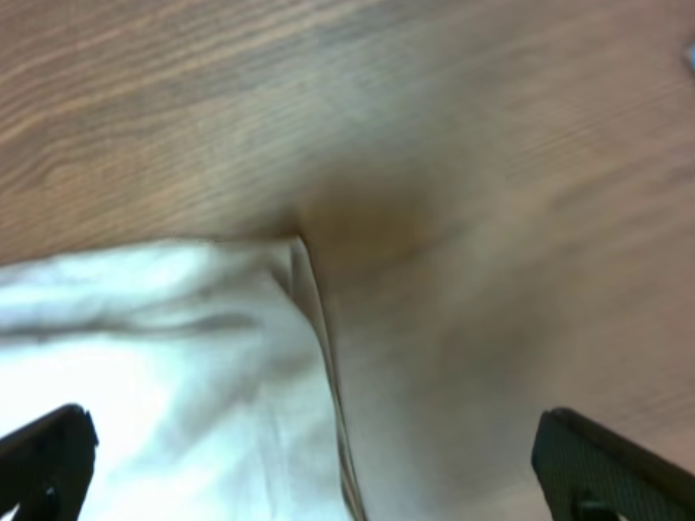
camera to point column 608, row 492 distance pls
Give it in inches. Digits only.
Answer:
3.0
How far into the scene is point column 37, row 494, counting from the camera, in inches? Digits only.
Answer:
2.9
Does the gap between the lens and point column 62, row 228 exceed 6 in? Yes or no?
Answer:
yes
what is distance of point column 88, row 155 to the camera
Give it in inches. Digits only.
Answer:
7.4
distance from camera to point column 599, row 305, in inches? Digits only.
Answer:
7.8
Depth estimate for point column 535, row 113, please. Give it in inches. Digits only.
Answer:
7.3
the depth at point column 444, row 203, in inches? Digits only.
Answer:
7.5
